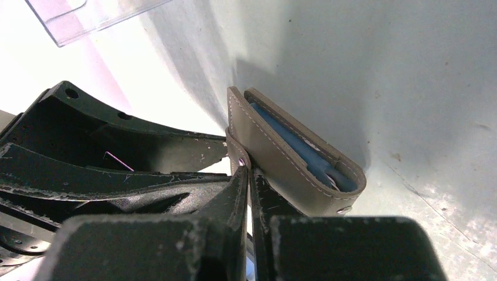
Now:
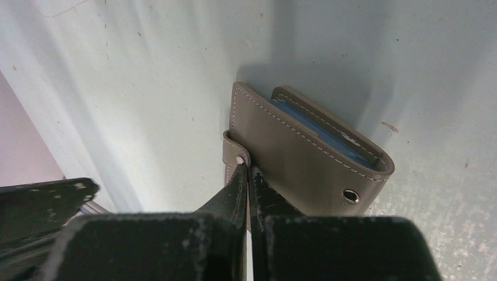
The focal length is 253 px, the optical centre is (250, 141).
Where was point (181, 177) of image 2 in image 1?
hidden
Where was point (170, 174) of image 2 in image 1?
hidden
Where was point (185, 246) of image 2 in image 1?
on the gripper
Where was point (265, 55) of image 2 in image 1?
[229, 73]
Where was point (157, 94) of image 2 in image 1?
[183, 82]
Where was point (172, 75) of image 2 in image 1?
[187, 72]
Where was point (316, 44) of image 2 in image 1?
[252, 73]
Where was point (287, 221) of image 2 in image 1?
on the gripper
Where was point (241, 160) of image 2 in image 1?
moved
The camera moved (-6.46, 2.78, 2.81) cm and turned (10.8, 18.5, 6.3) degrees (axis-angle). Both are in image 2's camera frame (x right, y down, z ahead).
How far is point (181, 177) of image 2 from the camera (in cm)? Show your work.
In image 1: hidden, so can't triangulate
Depth by eye ≈ 19.6 cm
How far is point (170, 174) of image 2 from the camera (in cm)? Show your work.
In image 1: hidden, so can't triangulate
Depth by eye ≈ 20.3 cm
